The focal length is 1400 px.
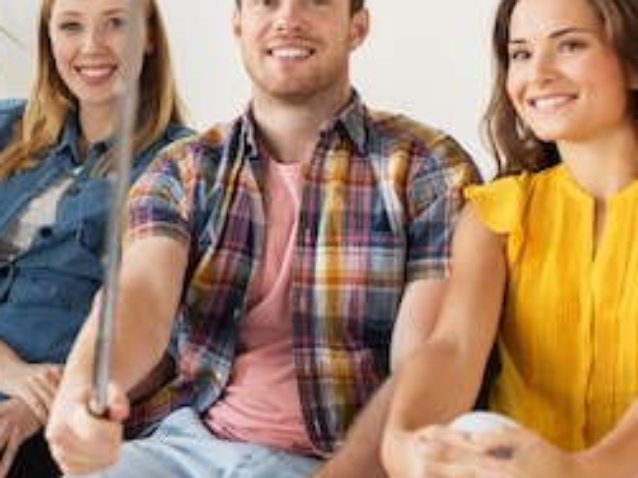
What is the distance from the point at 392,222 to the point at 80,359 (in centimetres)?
45

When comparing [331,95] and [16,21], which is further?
[16,21]

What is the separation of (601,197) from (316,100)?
1.31 ft

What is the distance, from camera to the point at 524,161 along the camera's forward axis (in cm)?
169

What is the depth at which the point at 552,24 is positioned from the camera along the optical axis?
158 cm

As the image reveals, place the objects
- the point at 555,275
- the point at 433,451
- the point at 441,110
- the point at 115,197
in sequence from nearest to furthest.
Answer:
1. the point at 115,197
2. the point at 433,451
3. the point at 555,275
4. the point at 441,110

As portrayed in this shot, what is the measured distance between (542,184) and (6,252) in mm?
851

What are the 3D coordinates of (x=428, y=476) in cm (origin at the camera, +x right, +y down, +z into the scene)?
(10, 22, 132)

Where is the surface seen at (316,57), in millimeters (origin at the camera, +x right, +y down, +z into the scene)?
(-3, -229, 1764)

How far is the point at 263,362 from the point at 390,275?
189 millimetres

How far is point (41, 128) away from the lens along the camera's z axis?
2.12 m

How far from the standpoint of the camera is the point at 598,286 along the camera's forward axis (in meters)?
1.53

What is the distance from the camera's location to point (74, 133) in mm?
2099

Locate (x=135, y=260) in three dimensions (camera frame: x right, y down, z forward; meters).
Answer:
(-0.23, 0.03, 1.73)

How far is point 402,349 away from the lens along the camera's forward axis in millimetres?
1674

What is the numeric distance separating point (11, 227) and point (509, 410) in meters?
0.85

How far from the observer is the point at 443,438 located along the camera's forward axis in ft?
4.35

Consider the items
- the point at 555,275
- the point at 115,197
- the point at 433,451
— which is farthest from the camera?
the point at 555,275

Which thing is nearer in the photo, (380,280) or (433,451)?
(433,451)

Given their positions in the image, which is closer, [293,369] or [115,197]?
[115,197]

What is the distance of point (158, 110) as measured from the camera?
2.08m

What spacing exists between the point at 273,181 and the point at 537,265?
0.39 metres

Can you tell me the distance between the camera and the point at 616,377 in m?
1.51
